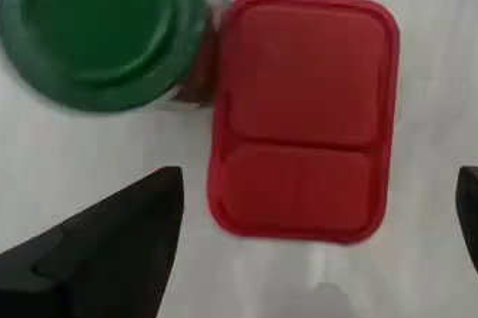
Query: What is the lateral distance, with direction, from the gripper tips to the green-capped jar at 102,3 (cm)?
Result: Left by 4.6 centimeters.
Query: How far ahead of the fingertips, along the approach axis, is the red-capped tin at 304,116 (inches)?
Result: Approximately 0.6 inches.
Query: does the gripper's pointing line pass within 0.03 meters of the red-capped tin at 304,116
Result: Yes.
